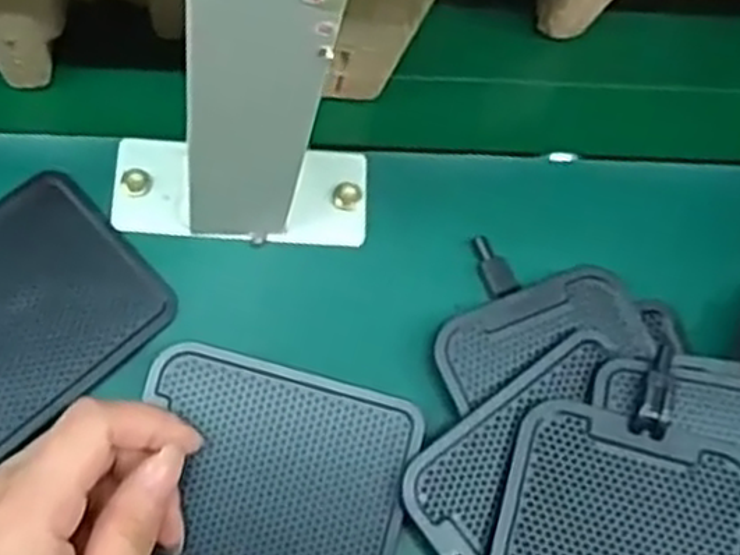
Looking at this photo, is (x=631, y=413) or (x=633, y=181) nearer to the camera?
(x=631, y=413)

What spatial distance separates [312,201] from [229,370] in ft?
0.259

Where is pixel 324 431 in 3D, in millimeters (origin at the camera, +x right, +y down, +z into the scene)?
(-17, 55, 347)

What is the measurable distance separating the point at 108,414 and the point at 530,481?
15.0cm

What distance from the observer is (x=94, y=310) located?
350 millimetres

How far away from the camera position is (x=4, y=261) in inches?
13.70

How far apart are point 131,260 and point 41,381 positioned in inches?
2.29

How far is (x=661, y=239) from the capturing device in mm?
412

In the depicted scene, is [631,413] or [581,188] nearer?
[631,413]

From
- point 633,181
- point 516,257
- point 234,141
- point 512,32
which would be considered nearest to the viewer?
point 234,141

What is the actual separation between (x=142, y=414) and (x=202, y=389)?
43 millimetres

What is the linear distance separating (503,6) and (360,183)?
138 mm

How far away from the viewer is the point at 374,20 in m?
0.348

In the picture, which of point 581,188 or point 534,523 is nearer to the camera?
point 534,523

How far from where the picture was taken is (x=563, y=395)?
1.184 ft

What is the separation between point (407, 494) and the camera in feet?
1.110

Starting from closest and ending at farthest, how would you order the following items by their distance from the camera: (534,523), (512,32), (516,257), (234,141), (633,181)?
(234,141)
(534,523)
(516,257)
(633,181)
(512,32)

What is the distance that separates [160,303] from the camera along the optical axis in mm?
357

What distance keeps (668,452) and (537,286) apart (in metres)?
0.073

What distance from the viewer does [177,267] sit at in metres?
0.365

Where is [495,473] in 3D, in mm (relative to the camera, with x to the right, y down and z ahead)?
(42, 68, 348)

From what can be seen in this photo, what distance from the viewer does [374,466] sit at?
34.6 centimetres

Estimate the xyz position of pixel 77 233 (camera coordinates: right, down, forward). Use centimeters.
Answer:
(-11.3, -1.7, 35.8)
